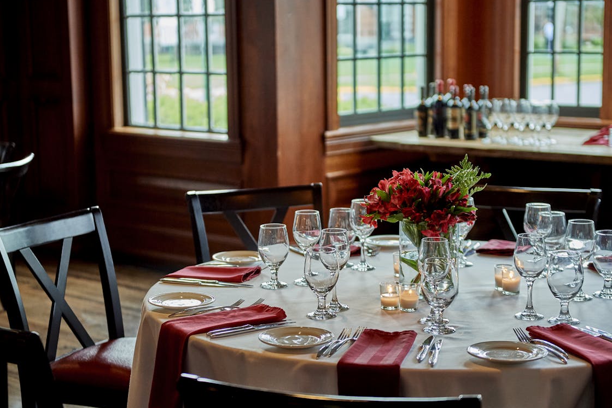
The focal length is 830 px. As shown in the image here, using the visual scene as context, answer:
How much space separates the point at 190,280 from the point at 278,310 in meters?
0.41

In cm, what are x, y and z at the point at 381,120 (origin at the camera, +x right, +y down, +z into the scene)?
(46, -51, 506)

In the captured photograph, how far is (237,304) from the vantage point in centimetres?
206

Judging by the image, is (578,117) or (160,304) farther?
(578,117)

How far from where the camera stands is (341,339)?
1.79 m

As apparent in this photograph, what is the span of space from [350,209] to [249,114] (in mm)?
2199

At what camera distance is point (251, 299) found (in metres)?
2.12

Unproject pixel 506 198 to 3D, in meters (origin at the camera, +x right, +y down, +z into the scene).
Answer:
(0.72, -0.02, 2.98)

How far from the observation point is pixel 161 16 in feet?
16.4

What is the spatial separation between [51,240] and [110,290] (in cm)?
25

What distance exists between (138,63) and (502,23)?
7.47 ft

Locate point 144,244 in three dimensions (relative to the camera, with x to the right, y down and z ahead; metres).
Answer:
(-1.01, 0.25, 5.20)

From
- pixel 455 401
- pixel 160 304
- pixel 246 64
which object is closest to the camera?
pixel 455 401

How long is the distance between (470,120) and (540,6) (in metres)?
1.04

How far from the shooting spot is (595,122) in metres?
4.92

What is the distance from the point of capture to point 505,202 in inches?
117

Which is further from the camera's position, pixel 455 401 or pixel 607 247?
pixel 607 247

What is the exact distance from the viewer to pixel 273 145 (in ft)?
14.6

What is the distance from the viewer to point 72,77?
16.9 ft

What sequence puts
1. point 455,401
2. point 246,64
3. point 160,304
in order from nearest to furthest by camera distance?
point 455,401 → point 160,304 → point 246,64

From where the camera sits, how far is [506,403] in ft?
5.29

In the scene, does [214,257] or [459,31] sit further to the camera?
[459,31]

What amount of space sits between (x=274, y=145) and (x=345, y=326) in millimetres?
2618
